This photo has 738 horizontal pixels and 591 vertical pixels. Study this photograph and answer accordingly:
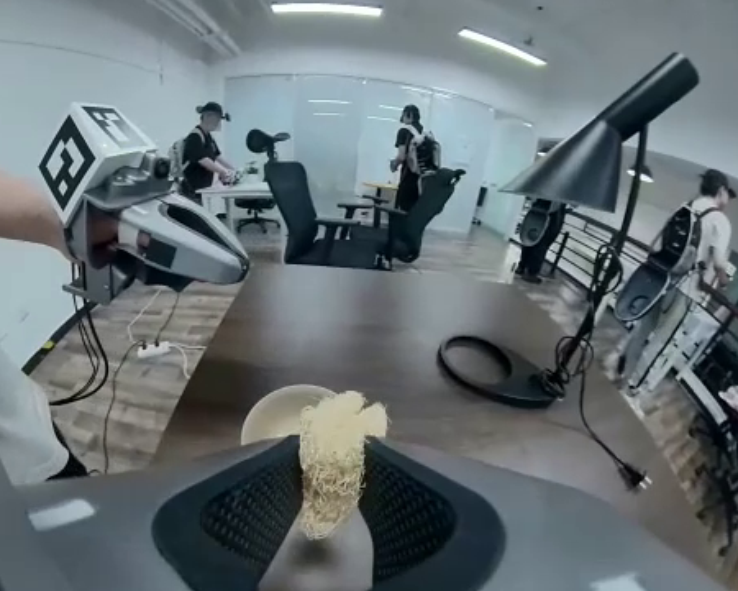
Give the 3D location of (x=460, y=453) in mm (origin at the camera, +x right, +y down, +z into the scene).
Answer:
(116, 189, 261)

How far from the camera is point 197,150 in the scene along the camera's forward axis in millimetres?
1894

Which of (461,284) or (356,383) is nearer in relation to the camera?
(356,383)

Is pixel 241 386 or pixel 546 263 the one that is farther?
pixel 546 263

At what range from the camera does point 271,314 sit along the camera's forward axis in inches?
17.30

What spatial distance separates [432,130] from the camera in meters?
3.733

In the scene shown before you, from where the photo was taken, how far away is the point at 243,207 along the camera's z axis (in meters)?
3.311

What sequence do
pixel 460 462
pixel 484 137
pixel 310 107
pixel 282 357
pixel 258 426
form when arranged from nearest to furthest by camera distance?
pixel 460 462 → pixel 258 426 → pixel 282 357 → pixel 310 107 → pixel 484 137

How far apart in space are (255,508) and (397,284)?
587 millimetres

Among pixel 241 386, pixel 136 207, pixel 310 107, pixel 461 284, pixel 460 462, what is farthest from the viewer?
pixel 310 107

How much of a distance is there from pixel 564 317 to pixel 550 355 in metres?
2.503

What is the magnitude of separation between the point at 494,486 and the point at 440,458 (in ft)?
0.078

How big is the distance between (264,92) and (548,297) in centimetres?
480.7

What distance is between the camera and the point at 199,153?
191.5 centimetres

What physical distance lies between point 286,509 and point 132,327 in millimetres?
2132

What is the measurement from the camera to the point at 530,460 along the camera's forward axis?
0.258 m

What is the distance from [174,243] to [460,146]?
189.43 inches

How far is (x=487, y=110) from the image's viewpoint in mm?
3650

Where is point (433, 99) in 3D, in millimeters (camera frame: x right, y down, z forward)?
(1127, -3201, 3514)

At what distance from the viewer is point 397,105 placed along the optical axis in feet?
11.531

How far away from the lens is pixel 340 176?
387.2 centimetres

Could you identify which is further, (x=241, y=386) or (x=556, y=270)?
(x=556, y=270)

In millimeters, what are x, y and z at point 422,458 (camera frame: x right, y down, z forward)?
(20, 57, 77)
